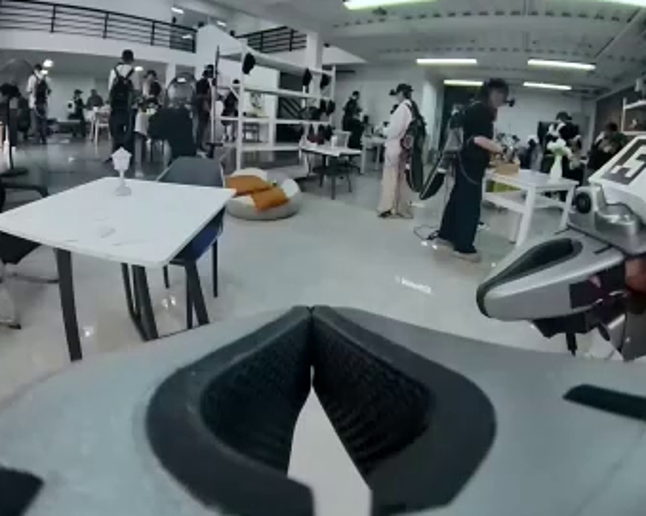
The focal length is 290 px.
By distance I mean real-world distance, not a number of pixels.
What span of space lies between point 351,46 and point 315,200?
125.59 inches

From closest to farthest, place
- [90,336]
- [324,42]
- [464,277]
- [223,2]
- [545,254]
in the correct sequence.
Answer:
[545,254], [90,336], [464,277], [223,2], [324,42]

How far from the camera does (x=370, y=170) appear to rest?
5072 millimetres

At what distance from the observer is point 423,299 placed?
6.450ft

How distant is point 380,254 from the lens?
2.529 m

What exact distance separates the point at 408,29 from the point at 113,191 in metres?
4.845

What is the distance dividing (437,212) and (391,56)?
3100 millimetres

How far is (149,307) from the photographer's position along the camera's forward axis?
0.905m

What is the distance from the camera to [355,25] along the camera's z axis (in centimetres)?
390.0

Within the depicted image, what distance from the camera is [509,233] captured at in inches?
116.41

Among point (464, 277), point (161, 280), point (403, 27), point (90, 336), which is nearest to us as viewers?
point (90, 336)

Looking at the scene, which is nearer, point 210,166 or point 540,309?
point 540,309

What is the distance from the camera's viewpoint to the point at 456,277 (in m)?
2.247

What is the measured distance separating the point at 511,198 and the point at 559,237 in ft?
8.405

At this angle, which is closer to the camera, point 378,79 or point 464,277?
point 464,277

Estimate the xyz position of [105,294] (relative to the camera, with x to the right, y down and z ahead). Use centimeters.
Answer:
(-129.5, 29.6, 154.4)

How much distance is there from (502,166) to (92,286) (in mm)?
3192

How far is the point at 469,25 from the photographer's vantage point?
10.341 feet

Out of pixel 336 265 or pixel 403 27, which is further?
pixel 403 27

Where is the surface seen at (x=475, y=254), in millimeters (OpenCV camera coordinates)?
(1421, 21, 2601)

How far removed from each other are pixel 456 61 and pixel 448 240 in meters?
4.060

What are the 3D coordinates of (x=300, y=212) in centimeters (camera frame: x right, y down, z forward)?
(-26.4, -52.0, 330.6)

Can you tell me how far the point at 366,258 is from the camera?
8.038 feet
